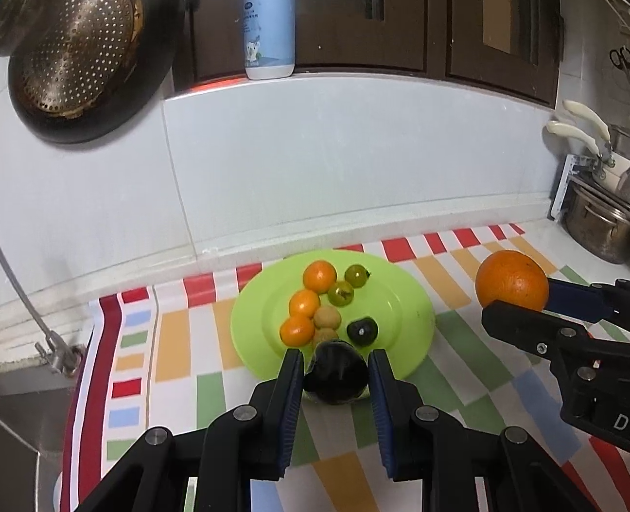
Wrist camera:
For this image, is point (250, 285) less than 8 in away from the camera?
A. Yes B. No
B
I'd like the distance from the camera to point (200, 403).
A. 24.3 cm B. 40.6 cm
A
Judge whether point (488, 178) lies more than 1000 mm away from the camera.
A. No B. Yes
A
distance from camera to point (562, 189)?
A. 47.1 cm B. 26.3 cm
A
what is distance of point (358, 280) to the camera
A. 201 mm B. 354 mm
B
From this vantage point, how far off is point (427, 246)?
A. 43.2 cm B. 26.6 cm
A
